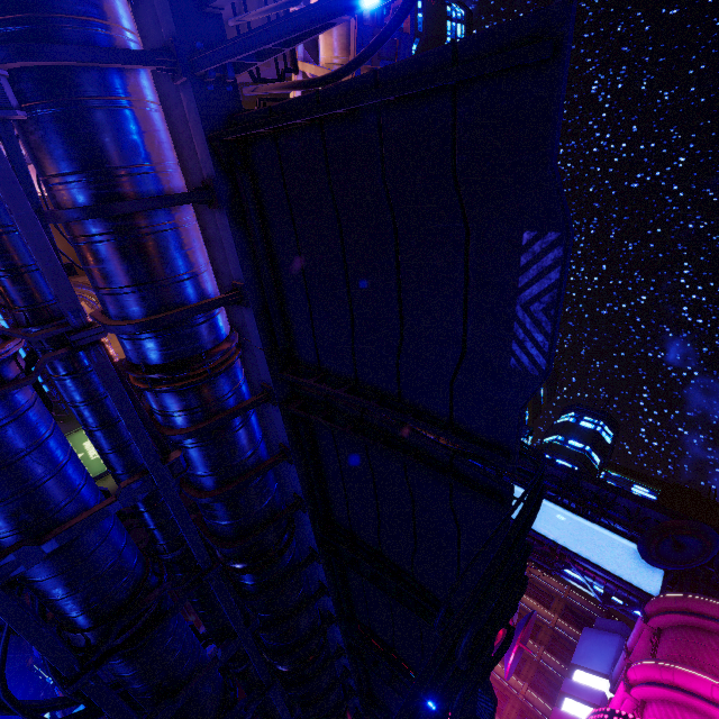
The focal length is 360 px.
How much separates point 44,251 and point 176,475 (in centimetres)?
369

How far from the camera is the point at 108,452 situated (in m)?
6.04

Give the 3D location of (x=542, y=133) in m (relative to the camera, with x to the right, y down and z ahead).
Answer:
(1.34, -1.66, 2.63)

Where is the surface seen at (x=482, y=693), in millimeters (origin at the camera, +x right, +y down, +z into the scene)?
(2433, 6609, 7109)

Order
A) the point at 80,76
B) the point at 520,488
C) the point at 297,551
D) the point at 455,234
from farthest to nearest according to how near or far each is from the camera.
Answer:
the point at 520,488 > the point at 297,551 > the point at 80,76 > the point at 455,234

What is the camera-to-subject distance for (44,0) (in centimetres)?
371

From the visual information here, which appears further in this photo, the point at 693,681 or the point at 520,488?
the point at 520,488

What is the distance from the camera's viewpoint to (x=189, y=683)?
7367 mm

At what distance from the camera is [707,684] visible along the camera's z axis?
703 inches

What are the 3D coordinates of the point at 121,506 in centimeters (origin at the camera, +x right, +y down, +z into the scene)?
(-354, 218, 535)

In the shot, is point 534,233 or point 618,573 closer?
point 534,233

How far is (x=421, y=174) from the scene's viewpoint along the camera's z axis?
348 cm

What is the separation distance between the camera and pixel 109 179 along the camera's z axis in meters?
4.47

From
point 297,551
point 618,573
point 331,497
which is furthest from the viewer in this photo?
point 618,573

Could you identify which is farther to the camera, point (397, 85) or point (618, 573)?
point (618, 573)

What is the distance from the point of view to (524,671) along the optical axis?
42.0 meters

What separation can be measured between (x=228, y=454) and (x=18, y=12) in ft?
20.4

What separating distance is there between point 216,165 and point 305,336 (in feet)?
9.04

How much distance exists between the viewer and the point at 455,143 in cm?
316

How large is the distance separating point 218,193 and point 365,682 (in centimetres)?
1562

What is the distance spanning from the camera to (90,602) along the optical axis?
18.7 feet

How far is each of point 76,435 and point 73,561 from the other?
97.5 ft

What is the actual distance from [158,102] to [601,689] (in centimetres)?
4453
